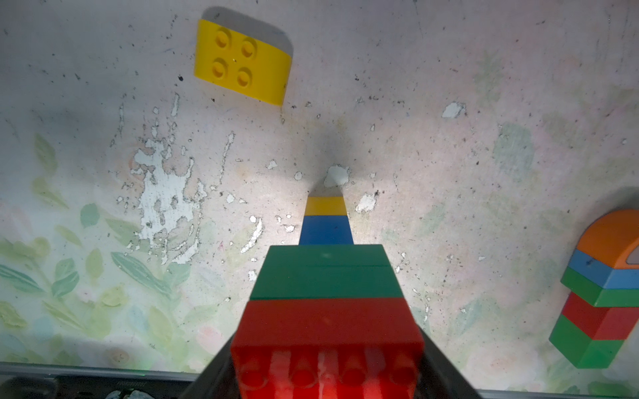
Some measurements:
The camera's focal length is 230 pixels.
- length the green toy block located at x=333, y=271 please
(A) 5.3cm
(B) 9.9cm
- (A) 5.3cm
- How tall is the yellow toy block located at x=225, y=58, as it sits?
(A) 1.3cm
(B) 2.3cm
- (B) 2.3cm
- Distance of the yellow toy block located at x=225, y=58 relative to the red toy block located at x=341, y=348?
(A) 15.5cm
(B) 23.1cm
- (A) 15.5cm
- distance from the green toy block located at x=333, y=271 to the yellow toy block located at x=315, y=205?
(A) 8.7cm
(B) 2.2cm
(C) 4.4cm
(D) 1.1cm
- (A) 8.7cm
